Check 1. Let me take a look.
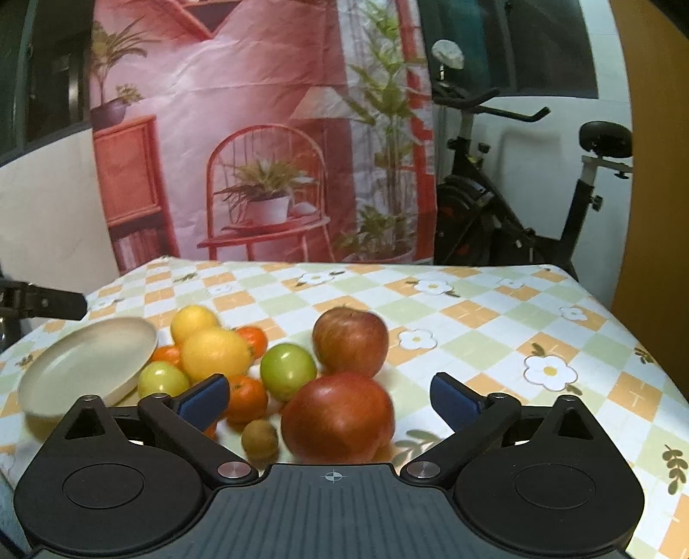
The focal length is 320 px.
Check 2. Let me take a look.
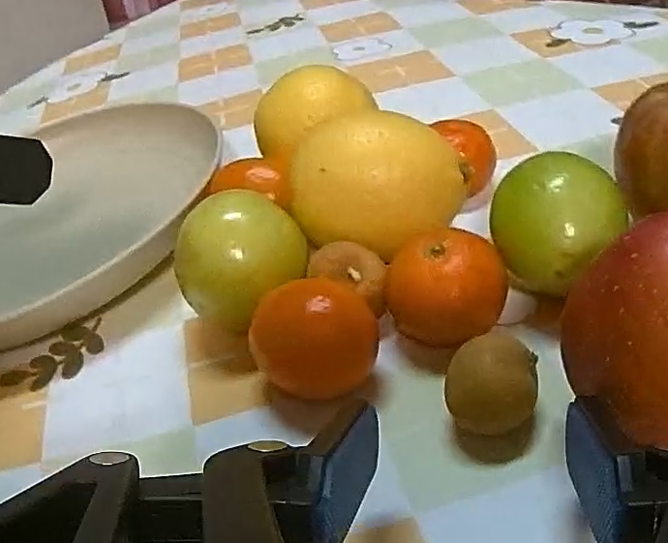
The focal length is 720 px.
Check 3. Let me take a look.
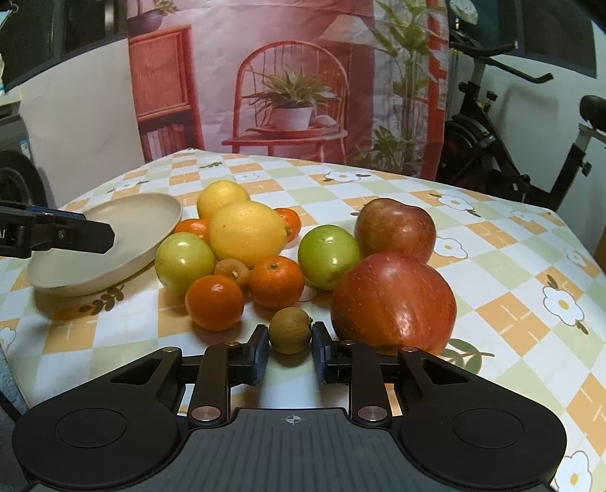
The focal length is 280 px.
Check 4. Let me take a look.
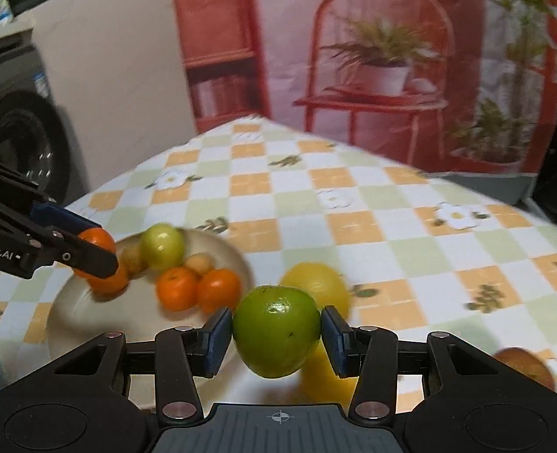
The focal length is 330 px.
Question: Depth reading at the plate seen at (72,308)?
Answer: 268 millimetres.

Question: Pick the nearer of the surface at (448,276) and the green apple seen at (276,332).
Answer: The green apple seen at (276,332).

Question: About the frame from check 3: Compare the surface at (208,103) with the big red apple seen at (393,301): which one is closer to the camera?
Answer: The big red apple seen at (393,301).

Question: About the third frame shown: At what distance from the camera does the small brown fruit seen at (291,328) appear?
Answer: 141 millimetres.

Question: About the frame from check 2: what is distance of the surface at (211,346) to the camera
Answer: 256 millimetres.

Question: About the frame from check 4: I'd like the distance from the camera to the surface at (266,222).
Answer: 375 millimetres.

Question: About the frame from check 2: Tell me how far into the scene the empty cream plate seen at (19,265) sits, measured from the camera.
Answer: 326 millimetres.

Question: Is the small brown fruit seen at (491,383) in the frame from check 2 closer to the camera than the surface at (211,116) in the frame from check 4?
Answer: Yes.

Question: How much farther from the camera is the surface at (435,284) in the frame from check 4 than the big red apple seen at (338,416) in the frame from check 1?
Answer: 114 millimetres.

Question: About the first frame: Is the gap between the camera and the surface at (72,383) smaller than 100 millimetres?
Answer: No.

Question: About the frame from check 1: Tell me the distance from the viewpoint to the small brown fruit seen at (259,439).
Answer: 195 millimetres.

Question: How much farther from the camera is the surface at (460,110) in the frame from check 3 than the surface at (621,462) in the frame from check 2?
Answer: 925 millimetres.

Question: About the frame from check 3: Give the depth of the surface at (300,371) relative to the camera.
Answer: 152 millimetres.

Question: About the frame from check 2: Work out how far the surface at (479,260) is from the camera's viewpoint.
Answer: 215 millimetres.

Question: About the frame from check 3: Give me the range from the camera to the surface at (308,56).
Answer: 780 millimetres.

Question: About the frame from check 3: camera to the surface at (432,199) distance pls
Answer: 360 millimetres.

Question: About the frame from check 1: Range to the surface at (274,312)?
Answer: 409 millimetres.

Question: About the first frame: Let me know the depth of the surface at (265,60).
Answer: 812 millimetres.

